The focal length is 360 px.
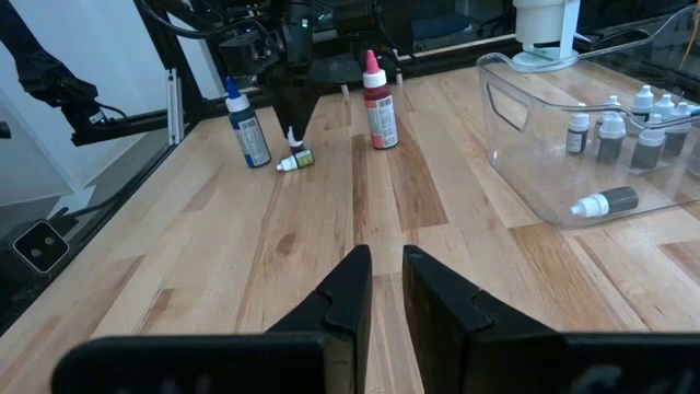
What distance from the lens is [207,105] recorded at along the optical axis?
747mm

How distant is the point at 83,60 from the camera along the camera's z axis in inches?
86.25

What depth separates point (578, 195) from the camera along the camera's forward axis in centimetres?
31.5

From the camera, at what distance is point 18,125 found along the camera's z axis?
2.15m

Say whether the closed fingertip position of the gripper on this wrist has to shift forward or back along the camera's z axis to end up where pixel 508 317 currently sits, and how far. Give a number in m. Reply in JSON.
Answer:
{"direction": "back", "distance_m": 0.047}

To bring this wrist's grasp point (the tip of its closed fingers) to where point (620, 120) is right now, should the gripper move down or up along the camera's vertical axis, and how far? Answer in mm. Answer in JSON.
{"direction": "up", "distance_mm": 90}

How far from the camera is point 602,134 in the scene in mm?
336

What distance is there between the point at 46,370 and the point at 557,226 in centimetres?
41.9

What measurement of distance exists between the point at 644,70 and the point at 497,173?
33.3 cm

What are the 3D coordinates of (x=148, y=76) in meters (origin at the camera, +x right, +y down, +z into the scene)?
(-1.499, -0.897, 2.577)

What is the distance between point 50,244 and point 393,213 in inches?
14.26

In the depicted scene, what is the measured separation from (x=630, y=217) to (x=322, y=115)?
1.526ft

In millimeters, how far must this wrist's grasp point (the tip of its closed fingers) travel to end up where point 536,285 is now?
187

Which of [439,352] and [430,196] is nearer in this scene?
[439,352]

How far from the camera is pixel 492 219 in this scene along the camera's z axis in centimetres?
31.2

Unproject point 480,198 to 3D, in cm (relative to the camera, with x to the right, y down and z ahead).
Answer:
(12.3, 0.0, 33.9)

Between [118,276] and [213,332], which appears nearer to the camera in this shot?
[213,332]

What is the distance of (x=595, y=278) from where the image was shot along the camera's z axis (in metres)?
0.24

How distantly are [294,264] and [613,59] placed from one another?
0.59 meters

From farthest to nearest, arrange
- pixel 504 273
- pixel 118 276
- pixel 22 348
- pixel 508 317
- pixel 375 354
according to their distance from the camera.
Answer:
pixel 118 276 → pixel 22 348 → pixel 504 273 → pixel 375 354 → pixel 508 317

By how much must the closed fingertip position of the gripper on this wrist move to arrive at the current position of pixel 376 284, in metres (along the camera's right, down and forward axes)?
(0.009, 0.049, 0.168)

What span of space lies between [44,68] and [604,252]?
92.2cm

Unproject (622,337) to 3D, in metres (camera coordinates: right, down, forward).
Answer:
(0.027, 0.014, 0.035)

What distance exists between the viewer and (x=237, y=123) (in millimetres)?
460

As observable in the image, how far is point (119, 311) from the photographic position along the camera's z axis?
0.31 meters

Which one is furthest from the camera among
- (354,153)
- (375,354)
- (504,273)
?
(354,153)
